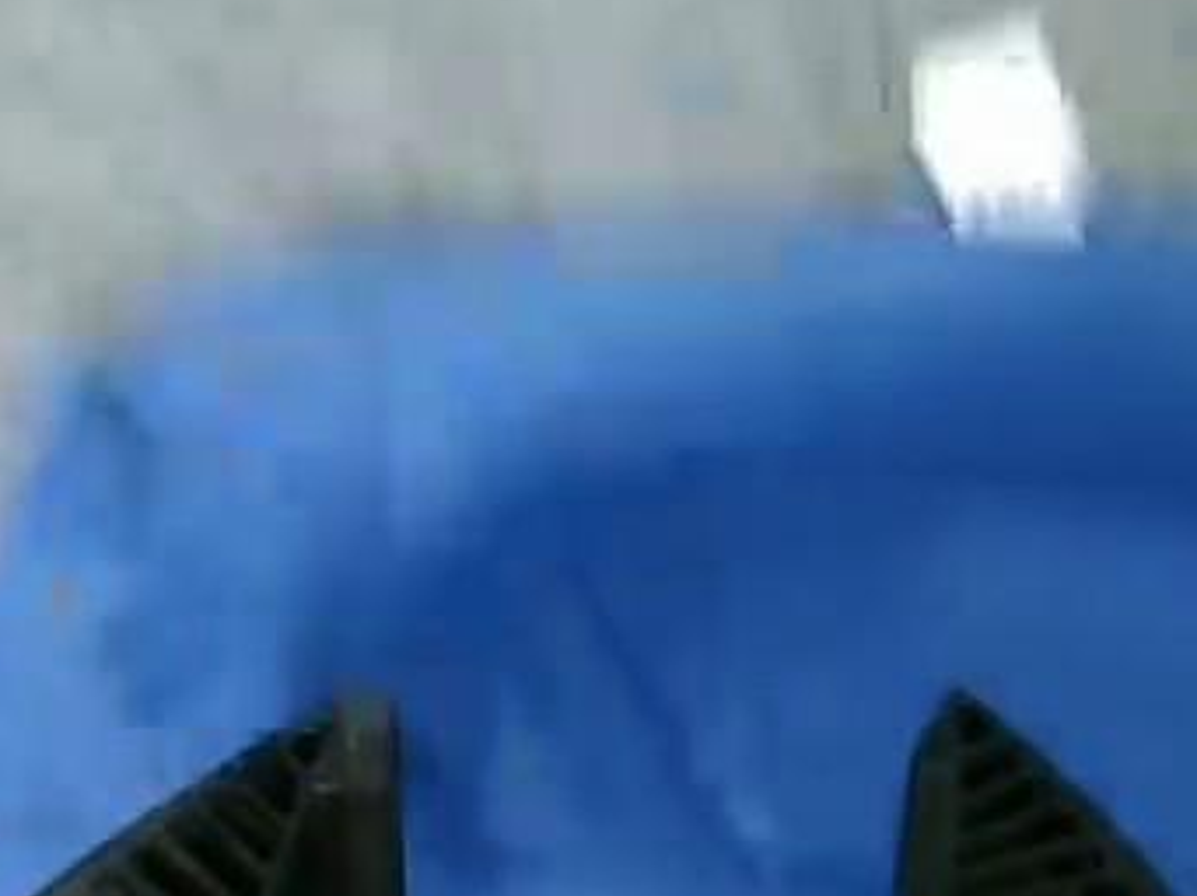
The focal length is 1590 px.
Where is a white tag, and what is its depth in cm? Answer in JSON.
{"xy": [995, 131], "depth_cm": 16.6}
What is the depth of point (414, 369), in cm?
15.8
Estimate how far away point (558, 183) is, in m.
0.16
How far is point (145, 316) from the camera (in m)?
0.16
